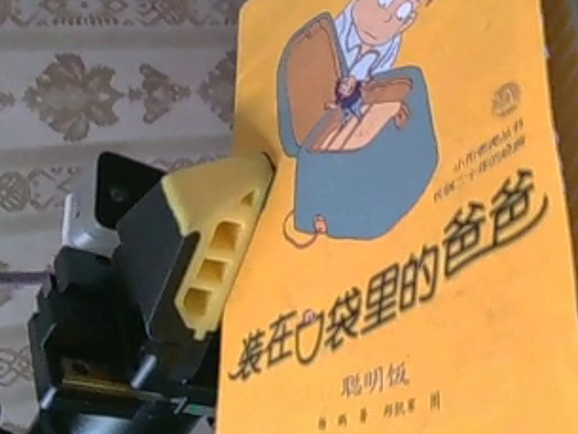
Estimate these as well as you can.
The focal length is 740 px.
Q1. Could you estimate how far point (533,105) is from the camera? Answer in a sentence.
A1. By my estimate, point (533,105) is 0.175 meters from the camera.

Q2. Of point (179,217) and point (537,431), which has the smaller depth? Answer in a sentence.
A2. Looking at point (179,217) and point (537,431), the camera sits closer to point (537,431).

Q3. How much distance separates the camera from point (167,190)? Answer in a sentence.
A3. By my estimate, point (167,190) is 0.262 meters from the camera.

Q4. Please report the distance between the lens and point (222,323). Answer in a sentence.
A4. Point (222,323) is at a depth of 0.263 meters.

Q5. I'd like the distance from the camera to point (133,302). Answer in a sentence.
A5. The range from the camera to point (133,302) is 0.272 meters.

Q6. What is the depth value of point (222,217)? Answer in a sentence.
A6. Point (222,217) is at a depth of 0.256 meters.

Q7. how far point (537,431) from point (167,190)
Answer in a sentence.
A7. A straight line from point (537,431) to point (167,190) would be 0.156 meters long.

